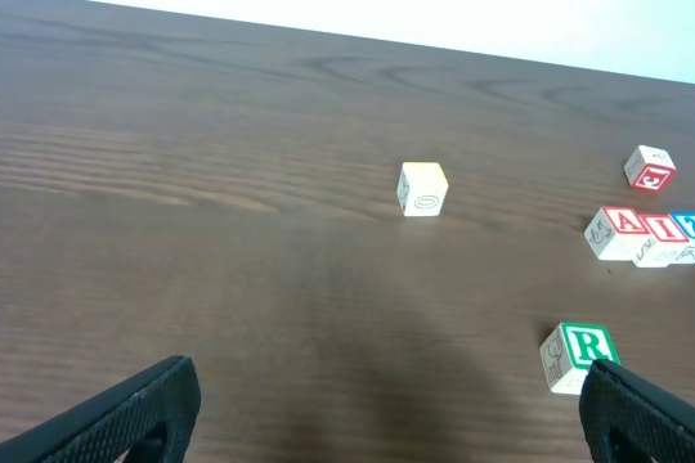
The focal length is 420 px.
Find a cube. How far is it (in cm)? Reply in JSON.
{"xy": [648, 167], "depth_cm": 38.8}
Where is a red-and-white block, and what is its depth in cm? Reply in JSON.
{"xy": [668, 242], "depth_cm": 31.1}
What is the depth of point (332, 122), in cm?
40.3
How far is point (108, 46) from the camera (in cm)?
44.2
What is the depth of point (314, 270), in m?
0.278
